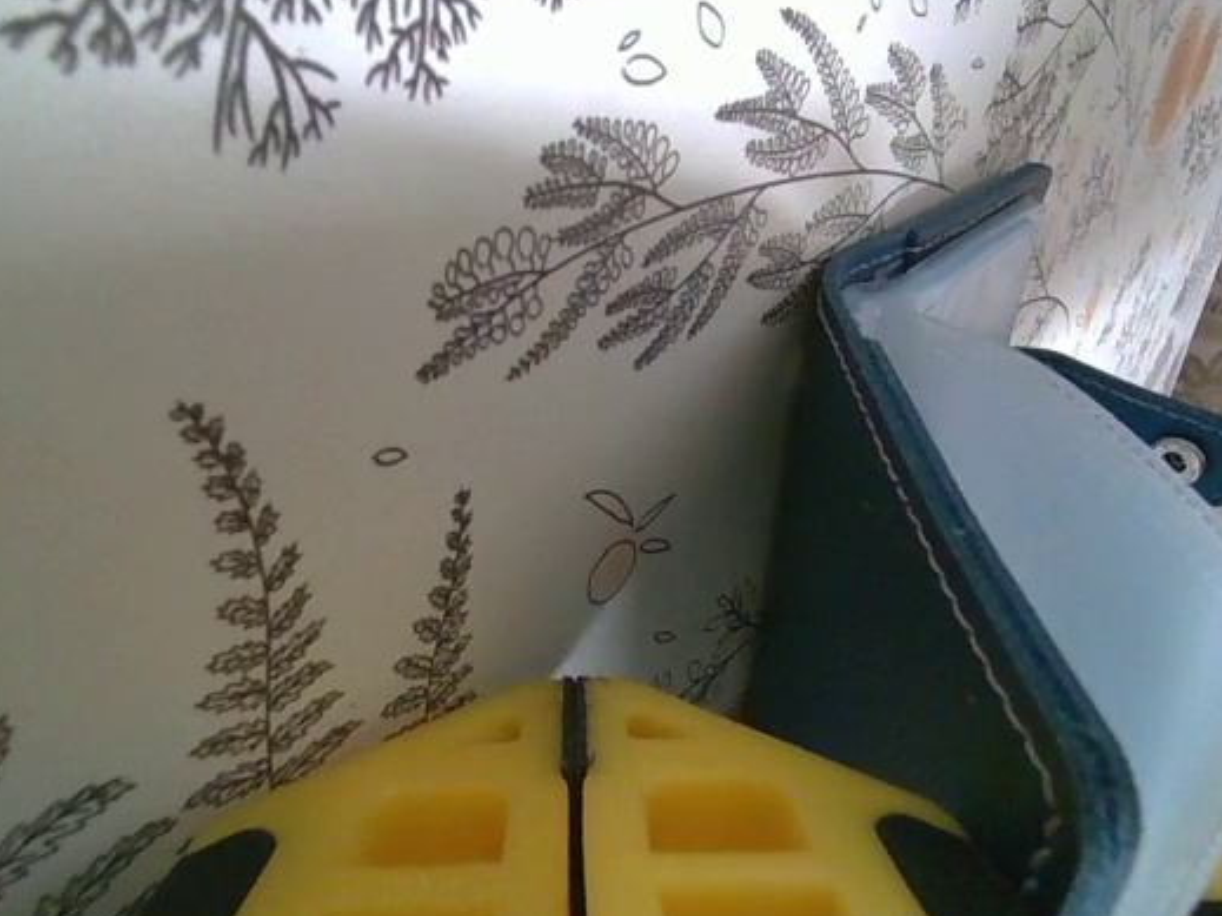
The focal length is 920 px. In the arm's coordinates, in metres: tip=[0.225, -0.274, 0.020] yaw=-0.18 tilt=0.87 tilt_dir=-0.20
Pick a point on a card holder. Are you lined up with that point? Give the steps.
Card holder: at (1023, 625)
Spot straight below the gripper: (525, 690)
Offset right in the image ~ 0.009 m
Offset up in the image ~ 0.026 m
Image right, in the arm's axes = (cos(yaw), sin(yaw)) = (cos(-0.18), sin(-0.18)) = (0.984, -0.179)
Image up, in the arm's axes = (-sin(yaw), cos(yaw)) = (0.179, 0.984)
Move = offset right * image right + offset up * image up = 0.009 * (0.984, -0.179) + 0.026 * (0.179, 0.984) = (0.014, 0.024) m
Goal = tip + move = (0.225, -0.274) + (0.014, 0.024) = (0.239, -0.250) m
Length of the move = sqrt(0.014**2 + 0.024**2) = 0.028 m
Lined up (within 0.02 m)? 0.028 >= 0.02, so no
